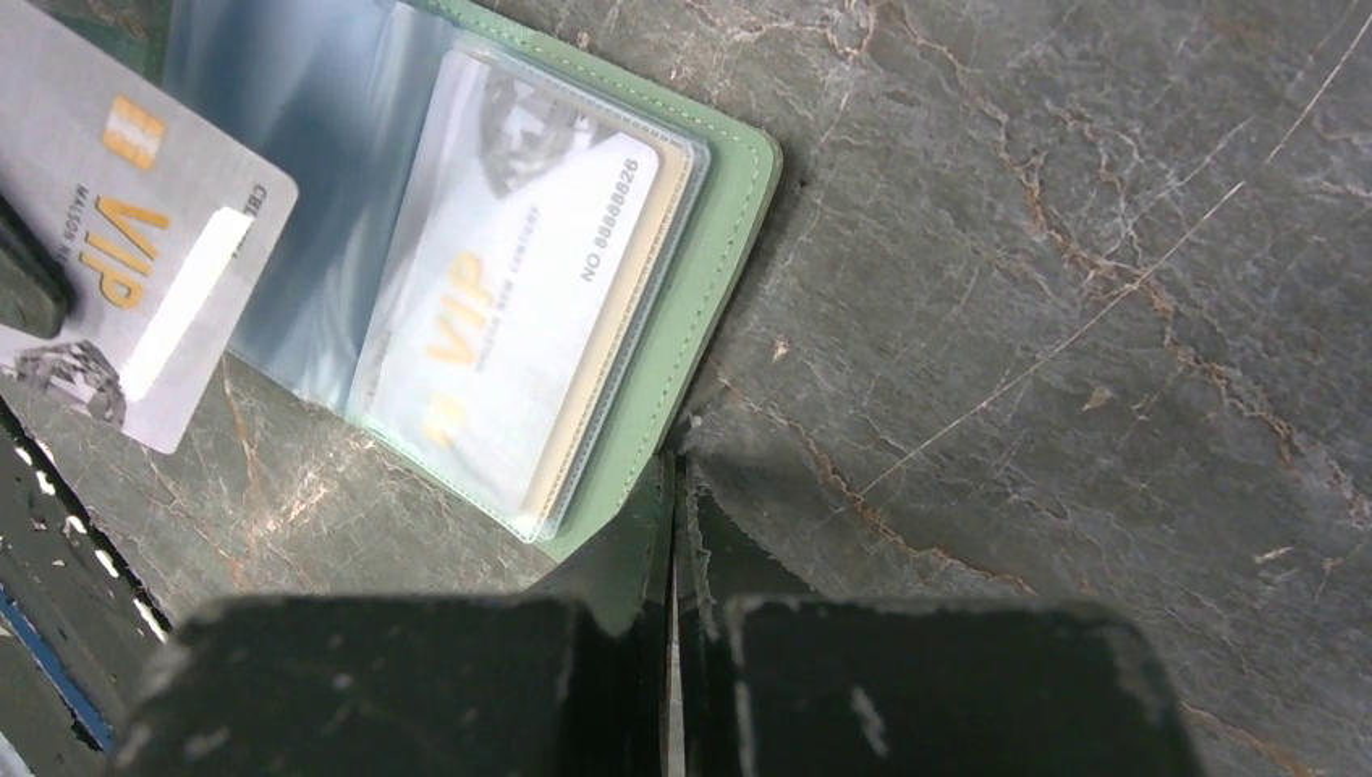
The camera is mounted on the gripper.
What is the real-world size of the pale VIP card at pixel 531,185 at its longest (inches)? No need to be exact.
3 in
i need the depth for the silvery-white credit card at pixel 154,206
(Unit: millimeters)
131 mm
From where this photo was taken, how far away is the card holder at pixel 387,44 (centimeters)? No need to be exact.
15 cm
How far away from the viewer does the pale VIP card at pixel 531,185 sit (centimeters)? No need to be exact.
14 cm
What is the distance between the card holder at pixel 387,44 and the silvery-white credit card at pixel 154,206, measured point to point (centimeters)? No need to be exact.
6 cm
